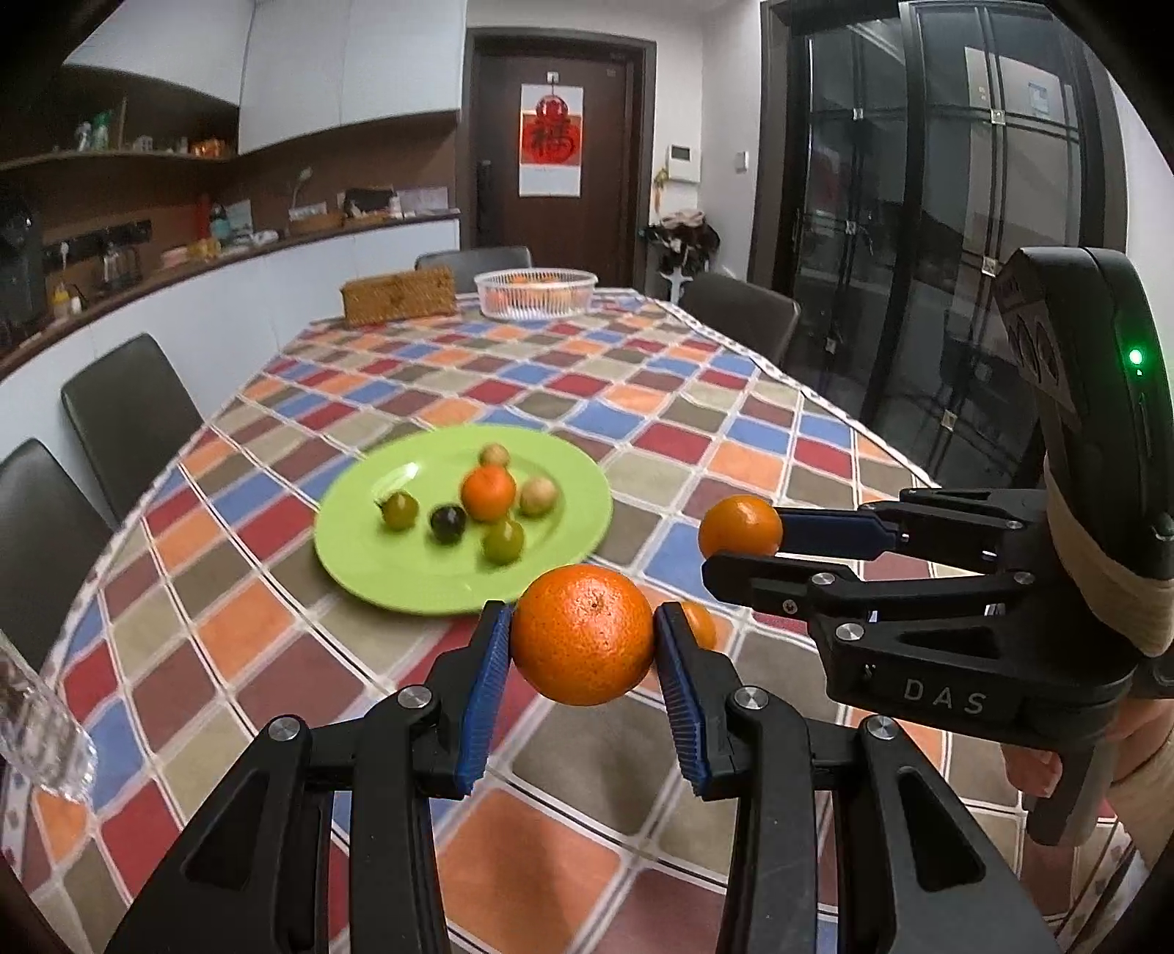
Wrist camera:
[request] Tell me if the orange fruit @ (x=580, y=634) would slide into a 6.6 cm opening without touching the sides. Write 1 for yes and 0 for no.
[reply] 1
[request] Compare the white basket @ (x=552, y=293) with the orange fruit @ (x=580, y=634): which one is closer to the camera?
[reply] the orange fruit
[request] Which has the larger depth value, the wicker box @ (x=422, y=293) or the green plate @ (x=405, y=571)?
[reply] the wicker box
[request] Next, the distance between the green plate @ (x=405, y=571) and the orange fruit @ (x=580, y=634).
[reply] 20.4 cm
